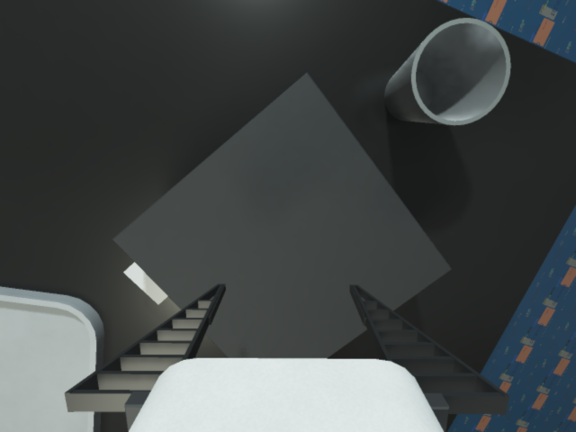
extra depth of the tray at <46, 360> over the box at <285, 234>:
118 millimetres
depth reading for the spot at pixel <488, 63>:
224 millimetres
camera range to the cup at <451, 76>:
263 millimetres
